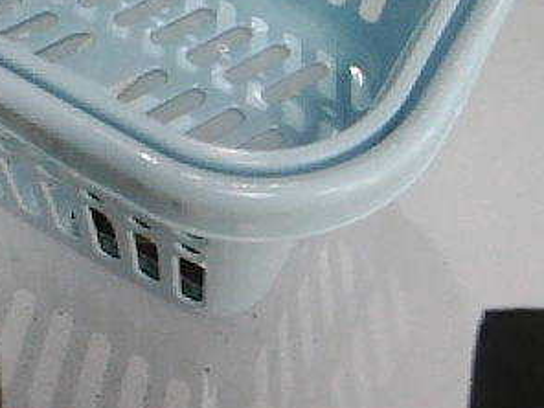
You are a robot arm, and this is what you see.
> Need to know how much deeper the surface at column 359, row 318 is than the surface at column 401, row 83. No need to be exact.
about 0.17 m
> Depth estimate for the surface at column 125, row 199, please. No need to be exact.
about 0.24 m
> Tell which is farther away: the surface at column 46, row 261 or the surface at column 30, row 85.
the surface at column 46, row 261
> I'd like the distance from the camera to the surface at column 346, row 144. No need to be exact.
about 0.22 m
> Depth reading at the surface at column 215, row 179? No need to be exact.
about 0.22 m
